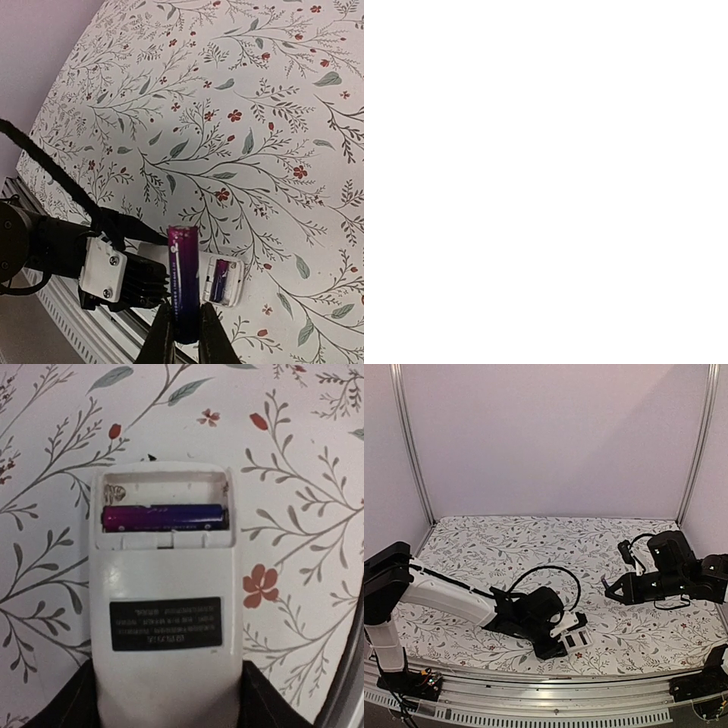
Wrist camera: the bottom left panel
> How big is the sideways gap from the hand to the flat white plastic remote control at (166,584), and which way?
0.1 centimetres left.
> how far in front of the tool tip is the flat white plastic remote control at (166,584), along the approach
0.8 centimetres.
> How far do you have to raise or lower the gripper, in its own frame, to point straight at the flat white plastic remote control at (166,584)?
3.8 centimetres up.
